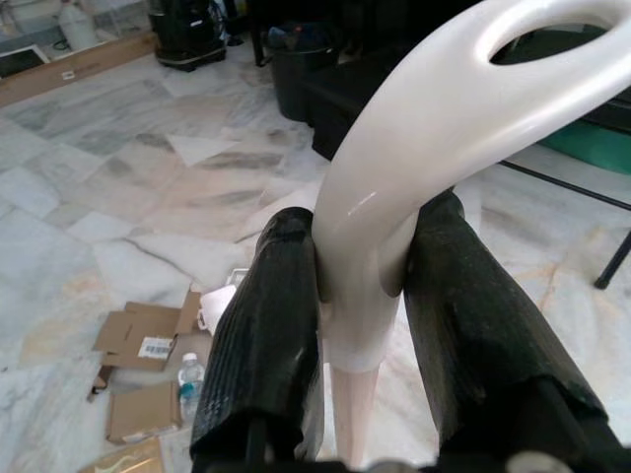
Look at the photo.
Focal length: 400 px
Before I do anything, I need to know how wide the brown box near <143, 413> is. I need it in metres. Reply in plain English.

The width of the brown box near <143, 413> is 0.090 metres.

Length of the brown box near <143, 413> (longest side)? I need it in metres. Reply in plain English.

Taking its longest dimension, the brown box near <143, 413> measures about 0.127 metres.

